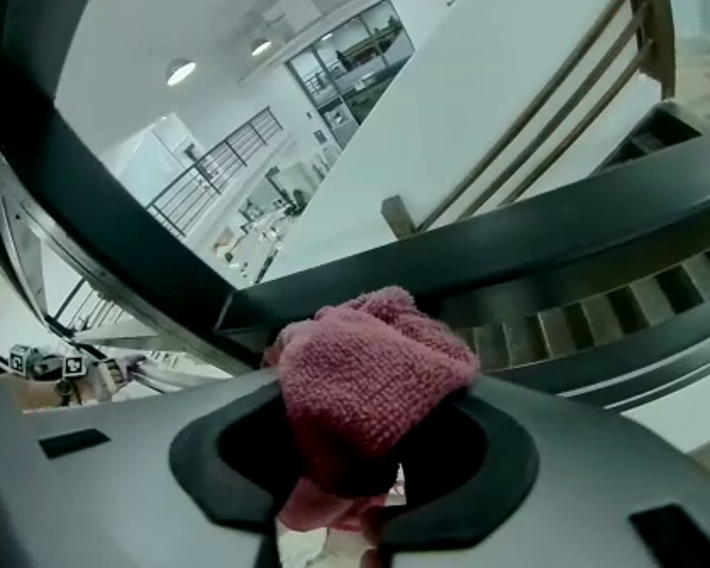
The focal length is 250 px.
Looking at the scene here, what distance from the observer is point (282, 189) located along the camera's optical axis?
345.28 inches

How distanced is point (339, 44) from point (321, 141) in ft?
9.981

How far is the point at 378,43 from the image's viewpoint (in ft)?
16.645

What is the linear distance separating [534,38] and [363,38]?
685.2 centimetres

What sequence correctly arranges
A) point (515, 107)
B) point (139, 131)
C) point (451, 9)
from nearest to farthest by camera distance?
point (451, 9) < point (515, 107) < point (139, 131)

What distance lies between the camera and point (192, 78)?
4.052m

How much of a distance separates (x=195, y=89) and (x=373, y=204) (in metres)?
5.980

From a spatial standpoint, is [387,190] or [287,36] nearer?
[387,190]

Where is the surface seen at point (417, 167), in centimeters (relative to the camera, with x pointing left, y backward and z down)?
(-42.7, -157.6, -77.6)

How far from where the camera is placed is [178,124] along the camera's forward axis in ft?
13.958

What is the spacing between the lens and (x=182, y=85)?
12.673 ft

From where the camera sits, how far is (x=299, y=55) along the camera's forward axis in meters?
5.590

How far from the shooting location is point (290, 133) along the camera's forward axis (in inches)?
285.20

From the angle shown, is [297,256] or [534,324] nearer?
[534,324]

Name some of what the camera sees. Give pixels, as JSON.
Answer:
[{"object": "cloth", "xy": [370, 378]}]

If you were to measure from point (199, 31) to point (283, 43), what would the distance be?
243.3 centimetres

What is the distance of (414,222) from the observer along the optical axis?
6.417 feet

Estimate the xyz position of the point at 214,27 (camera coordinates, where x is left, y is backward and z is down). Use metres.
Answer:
(3.137, -3.425, -5.370)
